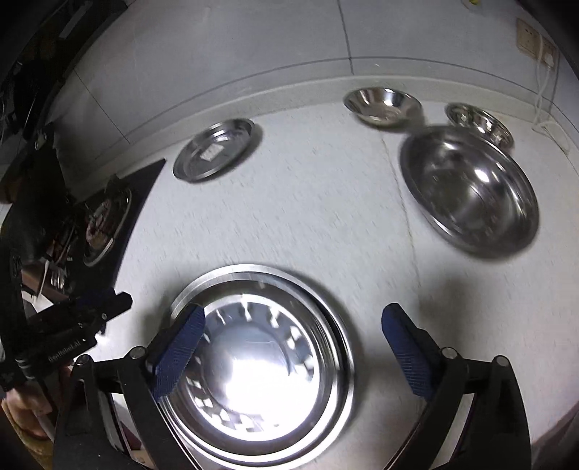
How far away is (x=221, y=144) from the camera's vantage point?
38.7cm

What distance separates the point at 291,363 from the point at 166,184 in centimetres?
38.5

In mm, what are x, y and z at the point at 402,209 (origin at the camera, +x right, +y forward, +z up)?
(131, 235, 39)

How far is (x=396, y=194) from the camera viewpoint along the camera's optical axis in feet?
0.808

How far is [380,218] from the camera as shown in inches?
9.31

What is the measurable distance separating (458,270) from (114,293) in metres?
0.350

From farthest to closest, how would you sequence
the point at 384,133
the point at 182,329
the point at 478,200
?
the point at 384,133 → the point at 478,200 → the point at 182,329

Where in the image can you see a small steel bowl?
(480,121)

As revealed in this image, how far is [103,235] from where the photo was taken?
0.346 metres

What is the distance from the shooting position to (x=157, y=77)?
1.001 ft

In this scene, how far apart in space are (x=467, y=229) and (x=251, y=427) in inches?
12.45

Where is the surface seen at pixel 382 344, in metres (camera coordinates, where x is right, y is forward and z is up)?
(0.084, 0.176, -0.092)

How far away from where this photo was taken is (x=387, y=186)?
0.836 ft

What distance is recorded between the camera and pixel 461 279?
0.593 feet

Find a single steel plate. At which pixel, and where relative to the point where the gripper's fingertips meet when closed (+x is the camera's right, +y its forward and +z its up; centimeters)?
(215, 148), offset (-14.6, 25.5, 21.9)

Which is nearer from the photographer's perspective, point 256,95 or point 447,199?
point 447,199

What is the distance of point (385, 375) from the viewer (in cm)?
16.1

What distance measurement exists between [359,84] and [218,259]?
0.390 metres

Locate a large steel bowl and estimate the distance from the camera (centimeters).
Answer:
(470,192), 20.8 centimeters
